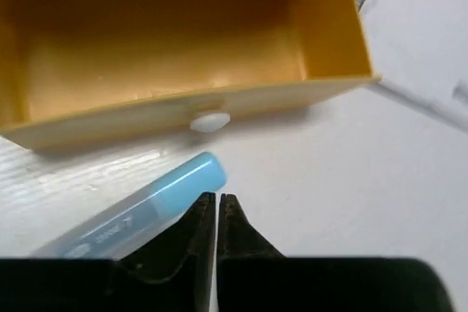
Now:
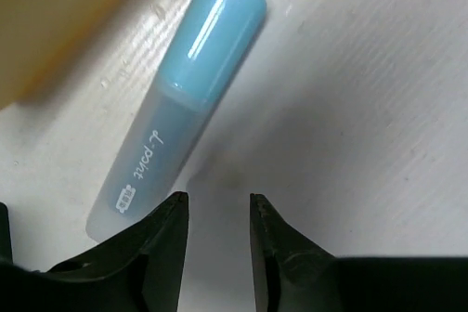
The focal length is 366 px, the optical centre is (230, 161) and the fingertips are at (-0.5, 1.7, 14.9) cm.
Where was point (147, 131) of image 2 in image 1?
[124, 214]
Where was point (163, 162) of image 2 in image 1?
[122, 238]
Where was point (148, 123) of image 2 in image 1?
[128, 209]
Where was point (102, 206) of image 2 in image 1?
[47, 253]
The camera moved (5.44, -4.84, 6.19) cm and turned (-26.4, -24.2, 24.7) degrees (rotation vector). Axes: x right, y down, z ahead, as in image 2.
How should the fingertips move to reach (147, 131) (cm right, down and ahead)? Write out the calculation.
Match in image 1: (124, 214)
Lens distortion: small
With the camera's turn undone = (124, 214) rotated by (26.4, 24.2, -24.7) degrees = (274, 51)
Parallax in x = 274 - 147 = 127 px
Pixels from centre = 274 - 230 = 44 px
Depth = (focal length * move right - pixels from centre * move ahead) / parallax = (366 * 5.44 - 44 * 6.19) / 127 = (1991.04 - 272.36) / 127 = 1718.68 / 127 = 13.5 cm
Right of the camera = (x - centre x) * depth / focal length = (147 - 230) * 13.5 / 366 = -3.1 cm
Down from the camera = (y - centre y) * depth / focal length = (131 - 161) * 13.5 / 366 = -1.1 cm
From the fingertips = (right, down, depth) - fingertips = (-3.1, -1.1, 13.5) - (-0.5, 1.7, 14.9) = (-2.6, -2.8, -1.4) cm
If I closed now, would that point be between the fingertips? no
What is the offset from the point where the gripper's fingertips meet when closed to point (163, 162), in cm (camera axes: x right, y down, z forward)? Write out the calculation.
Match in image 1: (122, 238)
Lens distortion: small
With the camera's turn undone = (122, 238) rotated by (26.4, 24.2, -24.7) degrees = (282, 73)
Parallax in x = 282 - 163 = 119 px
Pixels from centre = 282 - 230 = 52 px
Depth = (focal length * move right - pixels from centre * move ahead) / parallax = (366 * 5.44 - 52 * 6.19) / 119 = (1991.04 - 321.88) / 119 = 1669.16 / 119 = 14.0 cm
Right of the camera = (x - centre x) * depth / focal length = (163 - 230) * 14.0 / 366 = -2.6 cm
Down from the camera = (y - centre y) * depth / focal length = (162 - 161) * 14.0 / 366 = 0.0 cm
From the fingertips = (right, down, depth) - fingertips = (-2.6, 0.0, 14.0) - (-0.5, 1.7, 14.9) = (-2.1, -1.7, -0.9) cm
If I closed now, would that point be between the fingertips? maybe
